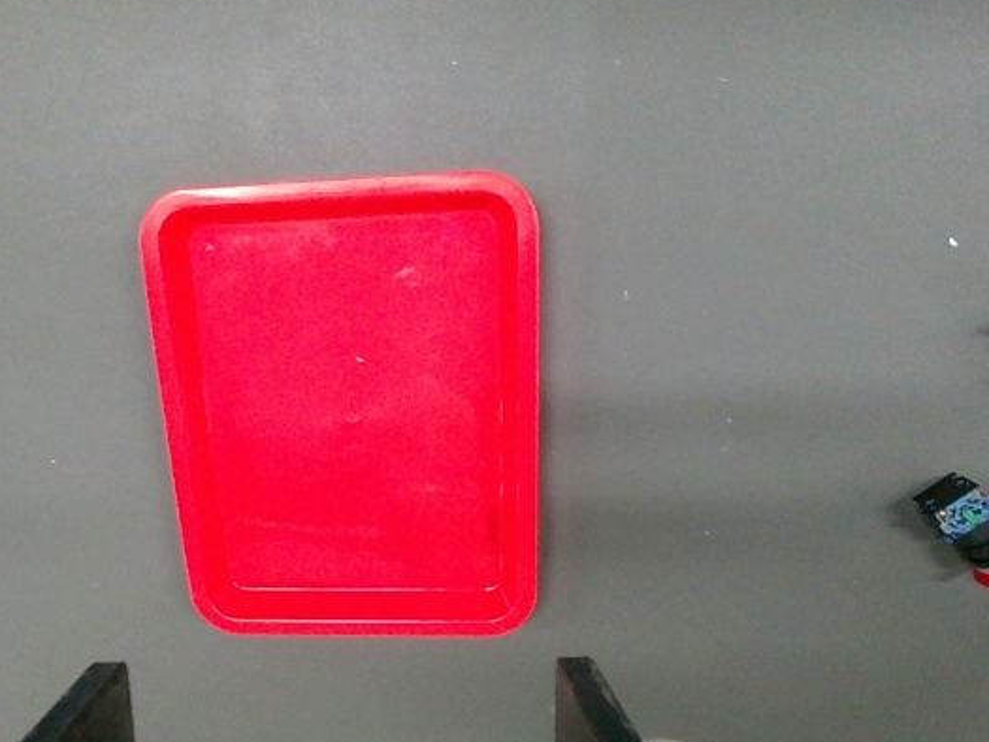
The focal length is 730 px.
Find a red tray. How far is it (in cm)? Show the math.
Location: (349, 407)
Edges: (340, 181), (340, 635)
Apparent size = 635 - 181 = 454 px
Actual size ≈ 33.2 cm
Depth = focal length · actual size / apparent size = 730 · 33.2 / 454 = 53.4 cm
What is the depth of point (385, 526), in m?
0.562
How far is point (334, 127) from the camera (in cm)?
48.5
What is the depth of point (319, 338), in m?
0.525
